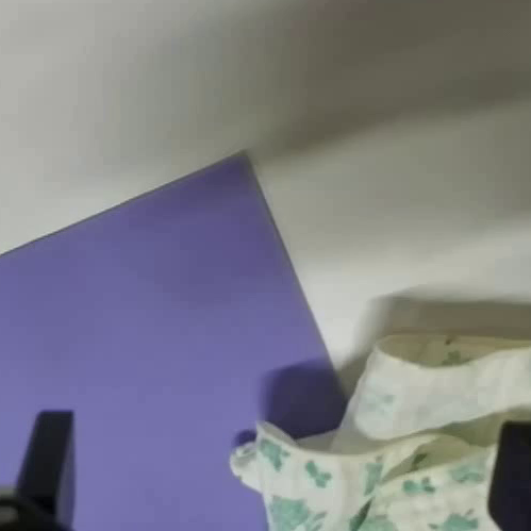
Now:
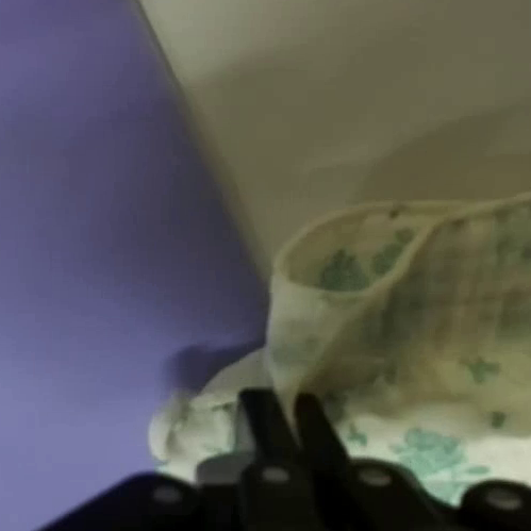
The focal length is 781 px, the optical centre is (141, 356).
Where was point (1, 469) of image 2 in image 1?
[153, 506]
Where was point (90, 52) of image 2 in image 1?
[242, 239]
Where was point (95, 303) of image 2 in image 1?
[230, 396]
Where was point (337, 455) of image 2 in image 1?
on the gripper
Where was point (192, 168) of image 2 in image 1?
[301, 312]
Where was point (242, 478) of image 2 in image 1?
on the gripper
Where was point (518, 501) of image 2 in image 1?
on the gripper
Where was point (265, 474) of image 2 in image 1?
on the gripper
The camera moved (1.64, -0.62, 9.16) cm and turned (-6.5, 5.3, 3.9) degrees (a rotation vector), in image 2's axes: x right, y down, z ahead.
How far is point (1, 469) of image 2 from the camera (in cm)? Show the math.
Same point in image 1: (153, 506)
Lens distortion: small
With the camera's turn undone = (153, 506) rotated by (6.5, -5.3, -3.9) degrees = (88, 417)
Shift in x = 88 - 1 = 87 px
Pixels from centre = 88 - 141 = -53 px
Depth = (focal length * move right - pixels from centre * move ahead) / shift = (781 * 1.64 - (-53) * 9.16) / 87 = (1280.84 - (-485.48)) / 87 = 1766.32 / 87 = 20.3 cm
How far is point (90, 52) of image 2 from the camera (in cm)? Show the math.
Same point in image 1: (242, 239)
Lens distortion: small
With the camera's turn undone = (242, 239) rotated by (6.5, -5.3, -3.9) degrees = (159, 143)
Shift in y = 143 - 52 = 91 px
Pixels from centre = 143 - 356 = -213 px
Depth = (focal length * move down - pixels from centre * move ahead) / shift = (781 * (-0.62) - (-213) * 9.16) / 91 = (-484.22 - (-1951.08)) / 91 = 1466.86 / 91 = 16.1 cm
